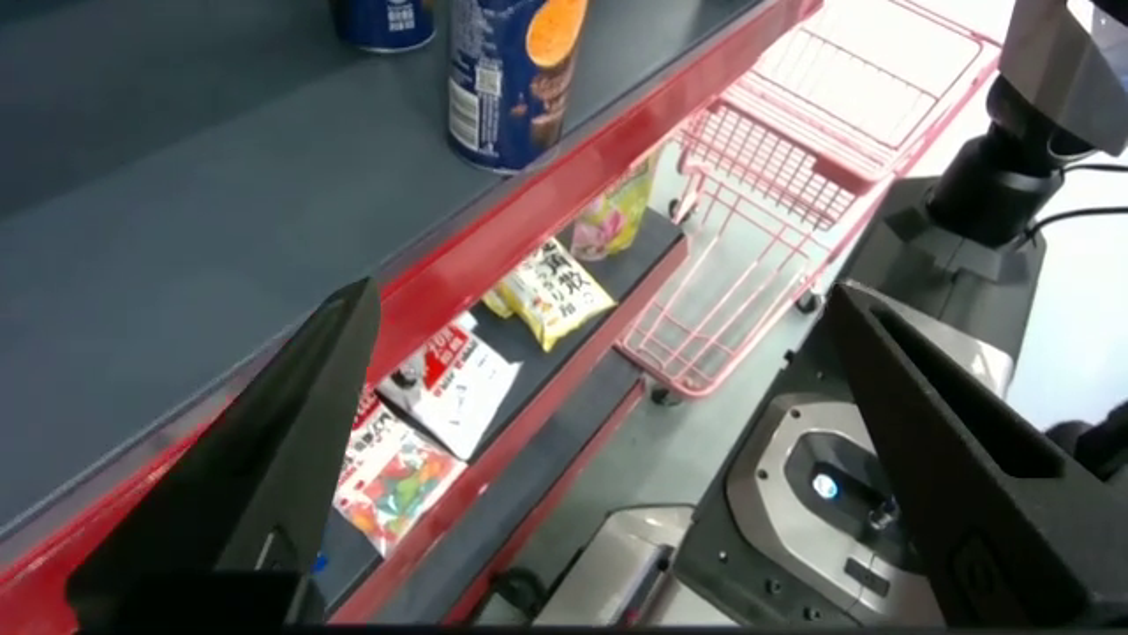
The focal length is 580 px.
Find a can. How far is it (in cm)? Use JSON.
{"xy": [515, 36], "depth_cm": 26.7}
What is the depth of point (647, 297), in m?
0.904
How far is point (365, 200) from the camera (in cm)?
29.9
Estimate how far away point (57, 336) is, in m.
0.234
